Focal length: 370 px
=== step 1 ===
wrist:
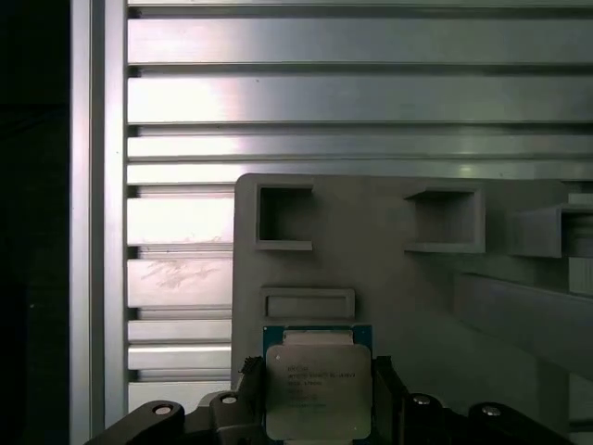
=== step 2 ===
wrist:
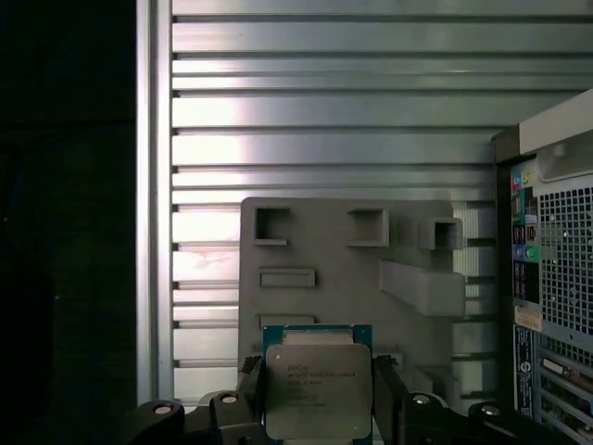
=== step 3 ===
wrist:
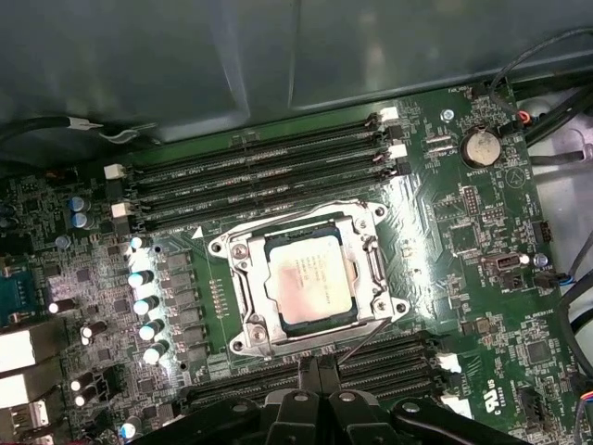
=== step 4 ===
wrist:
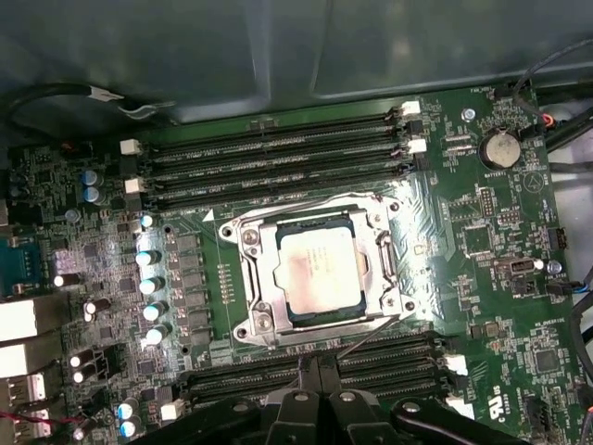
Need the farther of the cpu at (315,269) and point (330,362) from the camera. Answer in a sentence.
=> Of the two, the cpu at (315,269) and point (330,362), the farther is the cpu at (315,269).
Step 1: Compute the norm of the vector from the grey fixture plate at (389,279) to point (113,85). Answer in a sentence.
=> The distance of the grey fixture plate at (389,279) from point (113,85) is about 8.7in.
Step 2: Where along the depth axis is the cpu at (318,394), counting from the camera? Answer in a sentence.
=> The cpu at (318,394) is at a depth of 5.8in.
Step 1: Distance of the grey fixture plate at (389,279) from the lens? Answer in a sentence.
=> The z-distance from the camera to the grey fixture plate at (389,279) is 9.2in.
